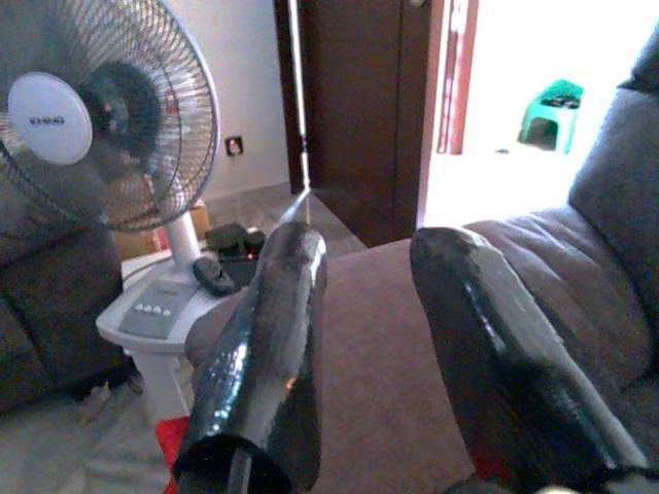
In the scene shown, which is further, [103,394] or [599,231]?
[103,394]

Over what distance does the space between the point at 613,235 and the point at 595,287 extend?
9.4 cm

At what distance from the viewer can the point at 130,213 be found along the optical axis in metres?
0.594

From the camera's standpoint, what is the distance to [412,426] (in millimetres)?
365

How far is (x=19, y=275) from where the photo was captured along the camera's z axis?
32.36 inches

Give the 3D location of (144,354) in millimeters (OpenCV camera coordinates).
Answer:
(-325, 198, 729)

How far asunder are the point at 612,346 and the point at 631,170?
0.229 m

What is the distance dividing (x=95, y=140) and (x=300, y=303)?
1.712 feet

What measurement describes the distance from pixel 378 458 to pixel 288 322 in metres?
0.336

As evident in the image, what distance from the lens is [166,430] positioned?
0.425 meters

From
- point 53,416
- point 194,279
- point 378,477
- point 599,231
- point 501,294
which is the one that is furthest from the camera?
point 53,416

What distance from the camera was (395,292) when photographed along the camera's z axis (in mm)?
441

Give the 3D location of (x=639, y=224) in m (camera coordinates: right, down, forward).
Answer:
(0.389, -0.021, 0.521)

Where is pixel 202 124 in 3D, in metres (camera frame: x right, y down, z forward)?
(-0.159, -0.147, 0.519)

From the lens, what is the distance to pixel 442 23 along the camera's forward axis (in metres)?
0.969

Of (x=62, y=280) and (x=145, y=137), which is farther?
(x=62, y=280)

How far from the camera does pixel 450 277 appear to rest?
0.076 metres

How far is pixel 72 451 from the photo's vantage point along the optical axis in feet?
2.980

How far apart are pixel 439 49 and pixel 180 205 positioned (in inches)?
29.46

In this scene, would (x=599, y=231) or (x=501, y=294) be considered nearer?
(x=501, y=294)

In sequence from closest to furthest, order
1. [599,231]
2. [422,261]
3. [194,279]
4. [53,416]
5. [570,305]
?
[422,261] < [570,305] < [599,231] < [194,279] < [53,416]

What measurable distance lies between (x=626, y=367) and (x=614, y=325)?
50 millimetres

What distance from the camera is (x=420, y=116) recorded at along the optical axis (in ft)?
3.510
